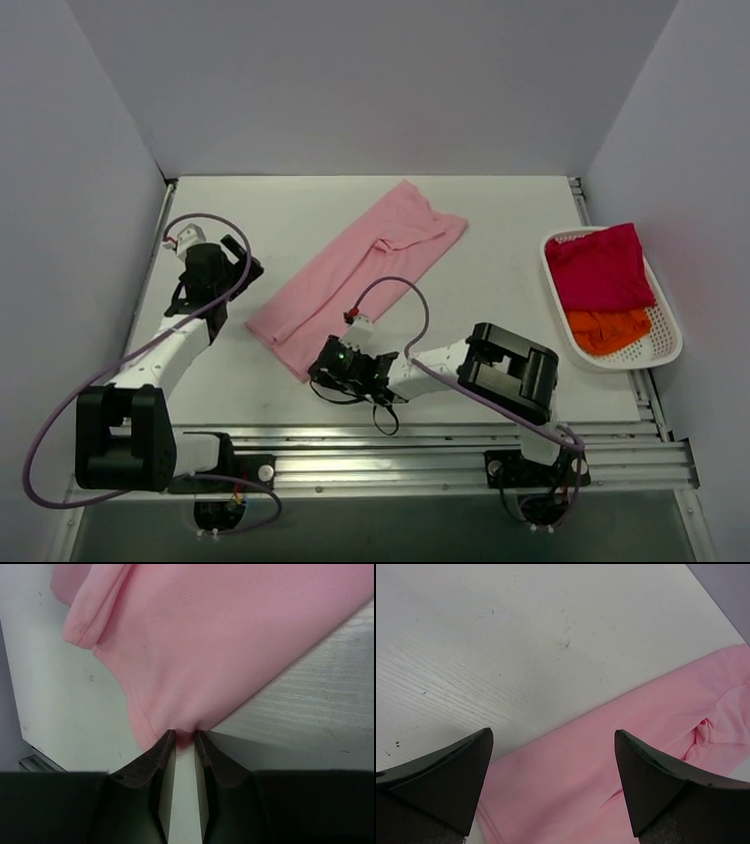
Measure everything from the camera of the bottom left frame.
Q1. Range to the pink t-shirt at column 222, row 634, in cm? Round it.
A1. Somewhere near 12 centimetres.

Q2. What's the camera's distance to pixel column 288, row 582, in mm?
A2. Looks like 97 millimetres.

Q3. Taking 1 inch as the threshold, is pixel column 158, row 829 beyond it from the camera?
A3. yep

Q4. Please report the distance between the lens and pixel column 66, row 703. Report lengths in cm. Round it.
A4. I'd say 28 centimetres.

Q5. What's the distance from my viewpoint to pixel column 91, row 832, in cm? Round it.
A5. Maybe 3 centimetres.

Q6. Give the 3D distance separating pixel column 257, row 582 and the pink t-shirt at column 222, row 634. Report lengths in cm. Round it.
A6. Best guess: 3 centimetres.

